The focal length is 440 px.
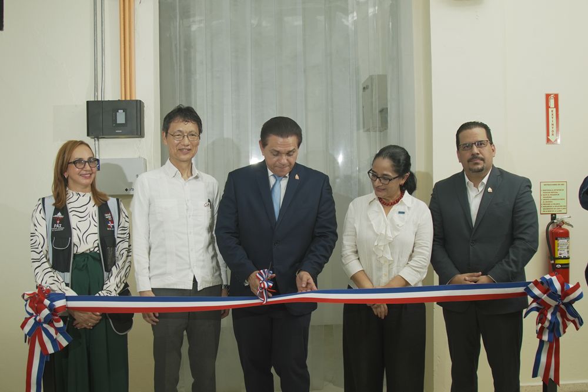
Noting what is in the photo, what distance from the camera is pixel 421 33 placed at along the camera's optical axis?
3.33 m

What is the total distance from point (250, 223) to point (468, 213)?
1208mm

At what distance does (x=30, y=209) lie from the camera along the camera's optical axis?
317 cm

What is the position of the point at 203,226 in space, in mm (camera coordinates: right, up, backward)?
(-507, -169, -2441)

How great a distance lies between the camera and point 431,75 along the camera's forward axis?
125 inches

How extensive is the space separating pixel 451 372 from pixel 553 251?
1.37 meters

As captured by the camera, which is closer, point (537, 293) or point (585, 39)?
point (537, 293)

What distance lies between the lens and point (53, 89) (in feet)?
10.4

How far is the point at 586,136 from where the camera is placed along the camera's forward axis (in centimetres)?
332

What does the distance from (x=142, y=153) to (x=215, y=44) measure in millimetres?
980

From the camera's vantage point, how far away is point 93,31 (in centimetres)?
316

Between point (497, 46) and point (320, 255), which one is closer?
point (320, 255)

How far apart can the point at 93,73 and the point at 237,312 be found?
6.73 ft

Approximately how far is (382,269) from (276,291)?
0.59 metres

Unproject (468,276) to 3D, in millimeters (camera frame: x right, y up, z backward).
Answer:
(936, -432, -2342)

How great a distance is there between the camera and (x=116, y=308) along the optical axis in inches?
87.6

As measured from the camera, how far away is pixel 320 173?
2.50 meters

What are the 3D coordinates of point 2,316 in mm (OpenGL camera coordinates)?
(-2120, -879, -3186)

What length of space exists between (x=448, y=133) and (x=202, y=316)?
2112 millimetres

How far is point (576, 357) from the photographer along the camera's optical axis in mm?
3332

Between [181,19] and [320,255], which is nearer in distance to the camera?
[320,255]
